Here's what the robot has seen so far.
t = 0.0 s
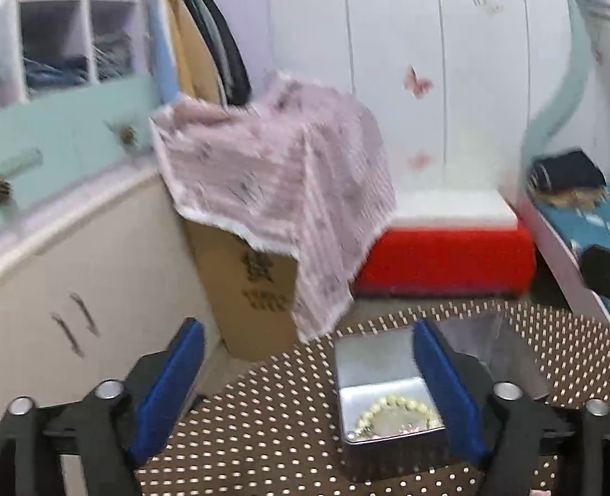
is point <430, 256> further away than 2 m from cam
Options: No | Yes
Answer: No
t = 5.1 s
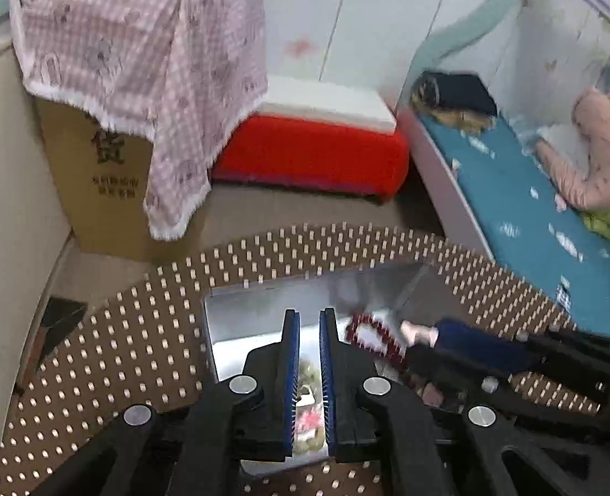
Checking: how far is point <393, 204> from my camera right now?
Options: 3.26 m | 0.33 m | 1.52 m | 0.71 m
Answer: 1.52 m
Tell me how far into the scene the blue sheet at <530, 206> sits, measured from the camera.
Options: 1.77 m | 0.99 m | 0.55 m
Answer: 0.99 m
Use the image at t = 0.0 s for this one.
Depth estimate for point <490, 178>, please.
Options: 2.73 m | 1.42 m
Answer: 1.42 m
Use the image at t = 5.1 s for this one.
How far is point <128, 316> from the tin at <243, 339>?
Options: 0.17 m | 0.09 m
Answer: 0.09 m
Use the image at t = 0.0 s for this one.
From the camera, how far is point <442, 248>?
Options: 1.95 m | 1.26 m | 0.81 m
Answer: 1.26 m
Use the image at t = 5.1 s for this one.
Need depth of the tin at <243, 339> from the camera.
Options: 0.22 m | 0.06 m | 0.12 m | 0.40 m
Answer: 0.22 m
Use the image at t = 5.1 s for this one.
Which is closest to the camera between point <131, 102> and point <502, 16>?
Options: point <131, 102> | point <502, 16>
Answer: point <131, 102>
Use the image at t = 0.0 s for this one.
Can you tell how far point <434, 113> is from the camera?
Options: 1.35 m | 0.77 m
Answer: 1.35 m
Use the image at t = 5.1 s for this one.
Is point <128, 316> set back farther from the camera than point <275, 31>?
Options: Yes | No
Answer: No
